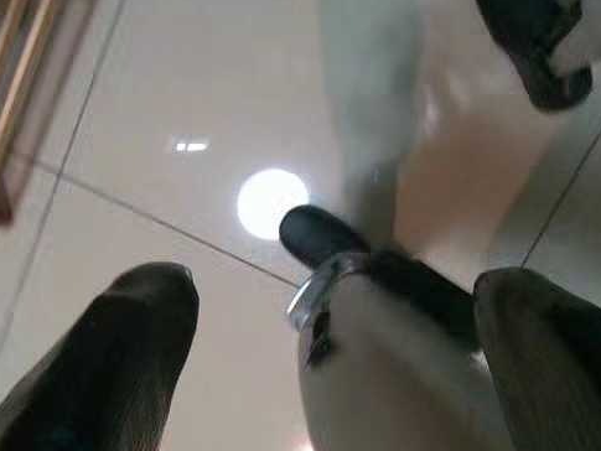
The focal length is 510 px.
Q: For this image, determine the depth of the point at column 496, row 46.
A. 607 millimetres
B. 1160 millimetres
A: A.
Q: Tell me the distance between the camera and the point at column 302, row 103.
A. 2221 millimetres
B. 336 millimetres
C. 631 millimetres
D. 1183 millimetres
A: C.
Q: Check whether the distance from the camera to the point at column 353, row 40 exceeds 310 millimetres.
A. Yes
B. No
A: A.
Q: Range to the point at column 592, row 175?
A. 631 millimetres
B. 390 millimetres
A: A.
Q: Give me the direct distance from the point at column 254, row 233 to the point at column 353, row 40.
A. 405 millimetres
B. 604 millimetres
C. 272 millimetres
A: C.
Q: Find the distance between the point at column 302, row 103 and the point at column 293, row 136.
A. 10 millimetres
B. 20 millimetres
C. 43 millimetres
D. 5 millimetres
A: C.
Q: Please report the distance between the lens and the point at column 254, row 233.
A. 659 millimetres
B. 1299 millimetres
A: A.
